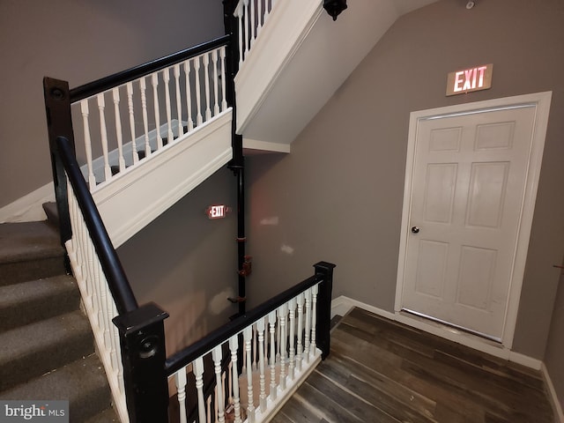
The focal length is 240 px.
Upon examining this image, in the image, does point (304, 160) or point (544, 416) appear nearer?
point (544, 416)

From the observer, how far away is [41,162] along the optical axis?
82.3 inches

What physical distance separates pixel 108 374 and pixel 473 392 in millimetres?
2157

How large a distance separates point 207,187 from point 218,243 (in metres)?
0.81

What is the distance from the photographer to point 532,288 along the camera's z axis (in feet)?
5.57

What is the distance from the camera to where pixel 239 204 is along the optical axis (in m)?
3.18

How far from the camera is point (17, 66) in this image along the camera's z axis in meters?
1.91

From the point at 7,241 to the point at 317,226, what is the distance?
254cm

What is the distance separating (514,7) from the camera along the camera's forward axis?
1635 mm

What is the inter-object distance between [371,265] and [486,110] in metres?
1.60

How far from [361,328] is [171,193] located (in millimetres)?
2079

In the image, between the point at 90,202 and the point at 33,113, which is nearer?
the point at 90,202

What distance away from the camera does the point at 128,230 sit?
170 cm

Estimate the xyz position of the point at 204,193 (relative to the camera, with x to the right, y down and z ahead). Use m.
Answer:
(-1.03, -0.24, 3.13)

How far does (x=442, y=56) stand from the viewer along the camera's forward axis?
1916mm

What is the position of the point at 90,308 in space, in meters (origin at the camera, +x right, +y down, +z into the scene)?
(-1.02, 0.52, 1.25)

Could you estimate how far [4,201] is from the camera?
6.47 ft

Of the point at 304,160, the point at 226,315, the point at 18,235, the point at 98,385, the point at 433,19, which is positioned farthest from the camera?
the point at 226,315

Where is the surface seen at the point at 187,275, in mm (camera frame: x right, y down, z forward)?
(-1226, 827, 3043)

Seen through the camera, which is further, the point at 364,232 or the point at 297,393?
the point at 364,232

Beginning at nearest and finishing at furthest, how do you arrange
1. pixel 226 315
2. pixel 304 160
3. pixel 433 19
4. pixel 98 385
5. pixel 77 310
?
1. pixel 98 385
2. pixel 77 310
3. pixel 433 19
4. pixel 304 160
5. pixel 226 315

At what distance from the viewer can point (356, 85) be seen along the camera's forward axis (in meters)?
2.36

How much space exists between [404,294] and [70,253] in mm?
2653
